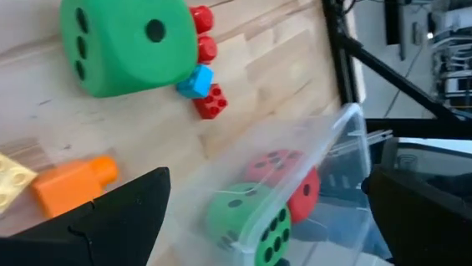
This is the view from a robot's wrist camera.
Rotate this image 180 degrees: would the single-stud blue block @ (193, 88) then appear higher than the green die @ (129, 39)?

Yes.

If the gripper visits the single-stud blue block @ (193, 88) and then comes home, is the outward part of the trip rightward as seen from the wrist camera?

No.

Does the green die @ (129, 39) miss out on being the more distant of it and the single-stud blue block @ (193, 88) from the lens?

Yes.

